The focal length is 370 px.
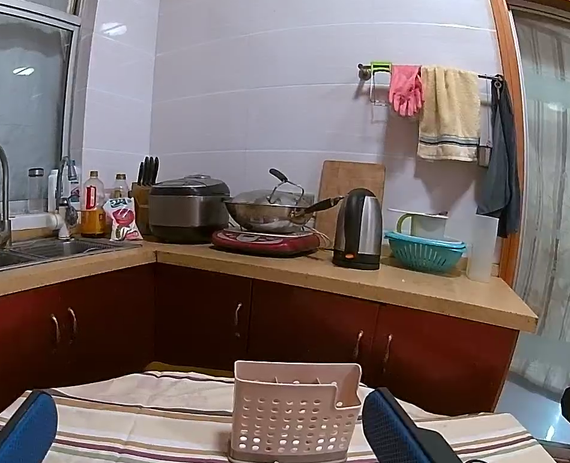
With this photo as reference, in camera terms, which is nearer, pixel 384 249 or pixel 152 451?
pixel 152 451

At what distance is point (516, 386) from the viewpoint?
1.431 metres

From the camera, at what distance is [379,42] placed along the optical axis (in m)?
1.376

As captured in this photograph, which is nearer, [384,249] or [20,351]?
[20,351]

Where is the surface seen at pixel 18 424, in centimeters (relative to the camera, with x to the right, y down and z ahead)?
(-6.9, 5.0, 6.9)

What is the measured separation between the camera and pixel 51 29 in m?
1.379

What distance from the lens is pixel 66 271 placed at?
0.811 metres

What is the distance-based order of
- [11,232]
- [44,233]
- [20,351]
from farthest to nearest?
[44,233] > [11,232] > [20,351]

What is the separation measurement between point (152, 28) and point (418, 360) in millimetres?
2013

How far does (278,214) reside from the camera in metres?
1.209

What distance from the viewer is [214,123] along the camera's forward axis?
1.700 metres

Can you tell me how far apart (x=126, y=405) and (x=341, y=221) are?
76.3 cm

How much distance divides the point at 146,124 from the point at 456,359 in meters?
1.757

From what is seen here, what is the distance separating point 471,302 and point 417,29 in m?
1.121

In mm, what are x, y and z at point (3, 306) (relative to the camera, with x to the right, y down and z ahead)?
(-623, 150, 641)

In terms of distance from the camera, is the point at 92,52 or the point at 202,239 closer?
the point at 202,239

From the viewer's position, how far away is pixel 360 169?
143.0cm

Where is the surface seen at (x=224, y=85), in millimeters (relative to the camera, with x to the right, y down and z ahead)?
(-260, -705, 1664)

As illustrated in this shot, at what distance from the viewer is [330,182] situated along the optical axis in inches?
58.07

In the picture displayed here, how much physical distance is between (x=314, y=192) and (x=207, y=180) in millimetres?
442

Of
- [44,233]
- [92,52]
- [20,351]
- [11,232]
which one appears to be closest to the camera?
[20,351]

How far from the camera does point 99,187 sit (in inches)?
52.83

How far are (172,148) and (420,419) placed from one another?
164.5 centimetres
